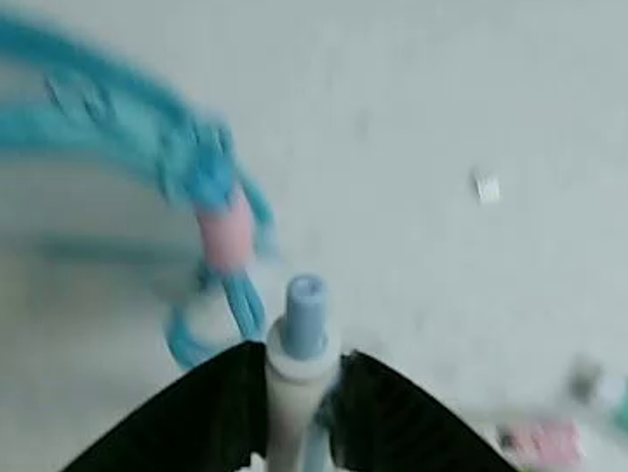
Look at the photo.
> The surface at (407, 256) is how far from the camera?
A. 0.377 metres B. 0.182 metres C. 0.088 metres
A
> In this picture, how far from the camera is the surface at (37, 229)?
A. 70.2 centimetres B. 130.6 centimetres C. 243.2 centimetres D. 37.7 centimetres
D
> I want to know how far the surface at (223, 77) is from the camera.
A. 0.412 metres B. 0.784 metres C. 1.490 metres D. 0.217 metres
A
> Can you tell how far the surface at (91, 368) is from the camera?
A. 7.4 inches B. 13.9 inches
B
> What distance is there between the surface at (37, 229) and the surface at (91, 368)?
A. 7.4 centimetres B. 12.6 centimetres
A
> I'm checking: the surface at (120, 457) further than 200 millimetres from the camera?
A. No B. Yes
A
